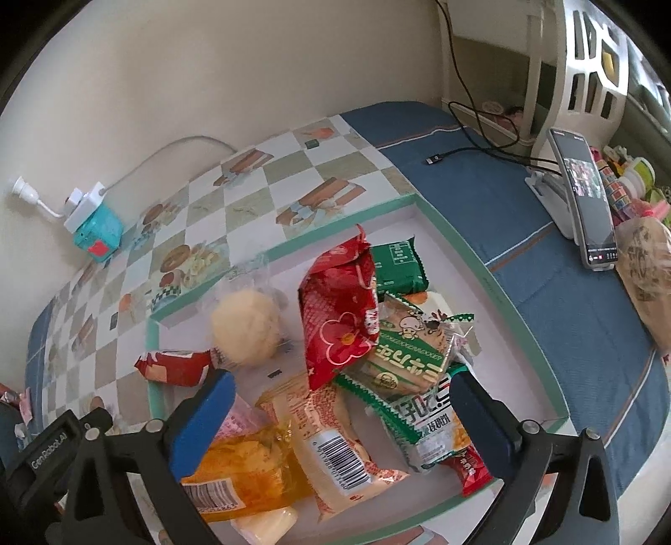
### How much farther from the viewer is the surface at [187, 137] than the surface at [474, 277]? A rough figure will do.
135mm

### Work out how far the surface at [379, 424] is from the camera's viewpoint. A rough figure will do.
160mm

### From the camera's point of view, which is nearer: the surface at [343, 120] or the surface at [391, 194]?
the surface at [391, 194]

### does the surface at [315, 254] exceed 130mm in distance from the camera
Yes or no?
yes

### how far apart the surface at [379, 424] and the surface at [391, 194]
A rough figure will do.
225mm

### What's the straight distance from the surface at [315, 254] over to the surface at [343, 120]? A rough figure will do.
280mm

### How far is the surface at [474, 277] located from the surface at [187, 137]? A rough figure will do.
467mm

